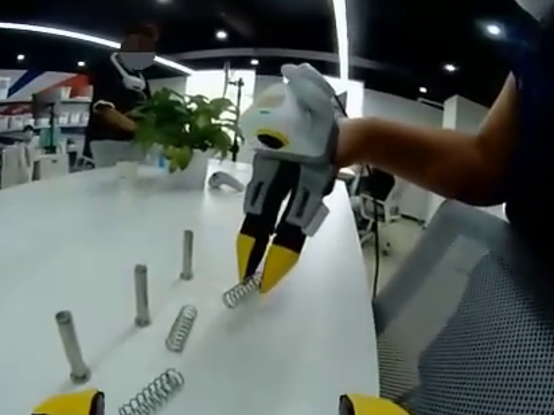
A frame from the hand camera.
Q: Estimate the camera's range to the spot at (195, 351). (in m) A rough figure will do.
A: 0.20 m.
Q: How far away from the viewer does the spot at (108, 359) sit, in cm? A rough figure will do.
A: 17 cm.
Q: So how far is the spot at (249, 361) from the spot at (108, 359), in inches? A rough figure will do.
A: 4 in.
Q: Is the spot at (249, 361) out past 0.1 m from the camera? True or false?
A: True.
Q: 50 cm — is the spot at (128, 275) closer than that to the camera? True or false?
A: True.
